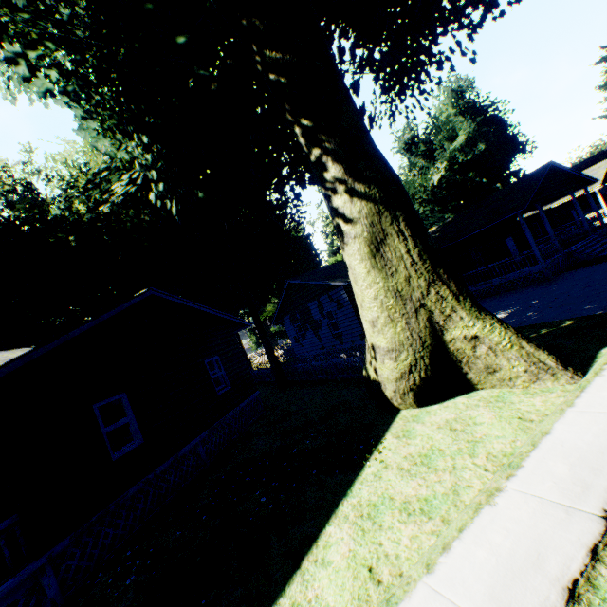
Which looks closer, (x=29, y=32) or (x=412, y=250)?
(x=412, y=250)

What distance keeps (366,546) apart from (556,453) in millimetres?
3102

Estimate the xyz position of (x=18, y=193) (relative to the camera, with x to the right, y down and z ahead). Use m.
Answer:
(-19.12, -7.41, 20.36)

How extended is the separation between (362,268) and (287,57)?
256 inches

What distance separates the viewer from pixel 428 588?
3.35 meters

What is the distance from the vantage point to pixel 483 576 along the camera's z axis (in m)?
3.24

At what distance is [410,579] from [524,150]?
7110 cm

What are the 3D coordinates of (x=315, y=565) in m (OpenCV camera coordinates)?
(0.17, 3.84, 4.45)

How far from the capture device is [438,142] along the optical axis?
4672 centimetres

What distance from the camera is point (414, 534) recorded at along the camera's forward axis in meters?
4.25

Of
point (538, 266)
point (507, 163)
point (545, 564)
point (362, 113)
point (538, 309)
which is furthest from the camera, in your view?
point (507, 163)

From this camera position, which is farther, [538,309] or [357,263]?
[538,309]

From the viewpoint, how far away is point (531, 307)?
13477mm

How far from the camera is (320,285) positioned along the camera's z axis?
19.5m

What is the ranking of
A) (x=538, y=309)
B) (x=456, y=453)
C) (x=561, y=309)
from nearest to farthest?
(x=456, y=453)
(x=561, y=309)
(x=538, y=309)

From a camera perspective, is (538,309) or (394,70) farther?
(394,70)

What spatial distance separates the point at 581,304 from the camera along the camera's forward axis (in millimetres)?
10953

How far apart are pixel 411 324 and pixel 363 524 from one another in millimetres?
4915

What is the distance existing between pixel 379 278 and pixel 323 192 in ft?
11.6

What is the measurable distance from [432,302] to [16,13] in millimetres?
16932

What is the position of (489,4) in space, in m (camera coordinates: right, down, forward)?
(8.87, -14.23, 14.44)

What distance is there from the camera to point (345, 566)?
4211 millimetres

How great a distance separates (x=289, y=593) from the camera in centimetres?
417
